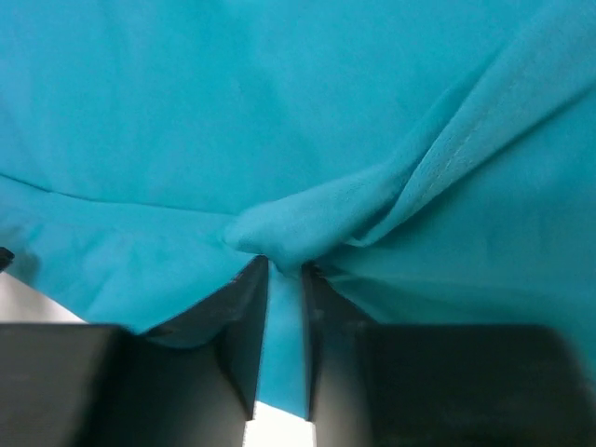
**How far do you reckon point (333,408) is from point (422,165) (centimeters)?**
Roughly 8.4 centimetres in a straight line.

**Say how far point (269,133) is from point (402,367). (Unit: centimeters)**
Around 13.8 centimetres, point to point.

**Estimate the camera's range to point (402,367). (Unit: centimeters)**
Somewhere near 3.3 centimetres.

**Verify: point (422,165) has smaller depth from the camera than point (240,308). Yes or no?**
no

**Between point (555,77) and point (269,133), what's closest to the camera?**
The closer one is point (555,77).

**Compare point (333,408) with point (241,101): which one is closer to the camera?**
Point (333,408) is closer to the camera.

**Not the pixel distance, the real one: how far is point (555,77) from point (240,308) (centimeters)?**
Close to 10.7 centimetres.

